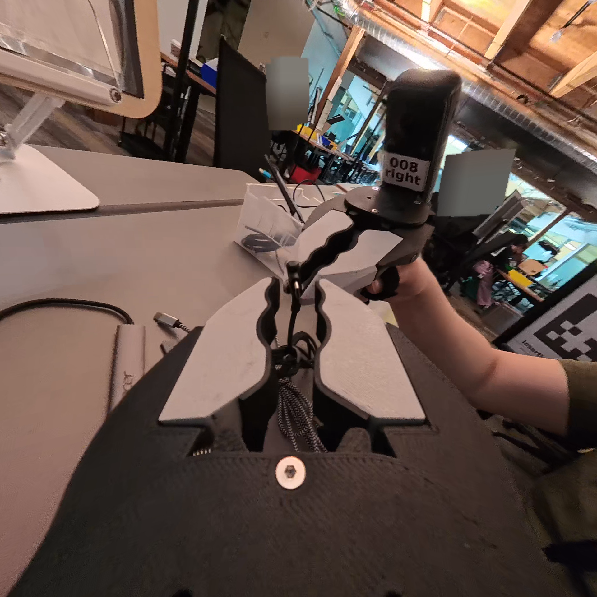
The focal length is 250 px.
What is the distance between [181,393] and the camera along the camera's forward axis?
69 millimetres

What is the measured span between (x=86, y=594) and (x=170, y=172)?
0.63 meters

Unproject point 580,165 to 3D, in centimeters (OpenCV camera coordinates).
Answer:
(512.4, -240.5, 454.3)

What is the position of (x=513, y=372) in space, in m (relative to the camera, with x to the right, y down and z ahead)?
(0.289, 0.100, 0.337)

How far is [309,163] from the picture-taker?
457.3 cm

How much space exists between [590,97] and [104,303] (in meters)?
7.11

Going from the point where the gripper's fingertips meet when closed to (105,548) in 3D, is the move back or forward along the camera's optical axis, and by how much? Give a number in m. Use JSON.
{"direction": "back", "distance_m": 0.103}

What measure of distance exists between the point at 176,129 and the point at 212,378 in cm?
276.4

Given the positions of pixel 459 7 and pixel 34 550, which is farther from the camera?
pixel 459 7

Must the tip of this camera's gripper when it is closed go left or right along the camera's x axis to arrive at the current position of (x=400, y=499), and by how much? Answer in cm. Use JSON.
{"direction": "right", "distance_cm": 1.9}

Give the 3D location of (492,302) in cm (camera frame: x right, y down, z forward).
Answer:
(328.1, 7.1, 424.5)

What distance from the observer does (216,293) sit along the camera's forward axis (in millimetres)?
324

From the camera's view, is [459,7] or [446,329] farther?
[459,7]

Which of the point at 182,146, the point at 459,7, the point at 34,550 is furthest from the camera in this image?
the point at 459,7

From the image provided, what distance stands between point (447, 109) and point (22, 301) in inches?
13.54

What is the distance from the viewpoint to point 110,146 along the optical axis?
6.812ft

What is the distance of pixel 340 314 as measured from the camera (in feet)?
0.33

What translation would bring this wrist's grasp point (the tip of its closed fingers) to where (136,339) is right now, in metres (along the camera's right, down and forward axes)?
(-0.141, 0.045, 0.074)

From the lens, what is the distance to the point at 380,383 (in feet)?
0.24

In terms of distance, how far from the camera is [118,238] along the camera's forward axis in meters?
0.31

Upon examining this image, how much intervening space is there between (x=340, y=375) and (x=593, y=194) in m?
7.47

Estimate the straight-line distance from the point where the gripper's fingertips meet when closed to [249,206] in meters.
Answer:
0.30

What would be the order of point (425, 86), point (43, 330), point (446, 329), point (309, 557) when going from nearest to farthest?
1. point (309, 557)
2. point (425, 86)
3. point (43, 330)
4. point (446, 329)

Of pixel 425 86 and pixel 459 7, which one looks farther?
pixel 459 7

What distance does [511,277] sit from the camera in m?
3.78

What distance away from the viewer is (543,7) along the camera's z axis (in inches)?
130.76

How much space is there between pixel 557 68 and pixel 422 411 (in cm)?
697.5
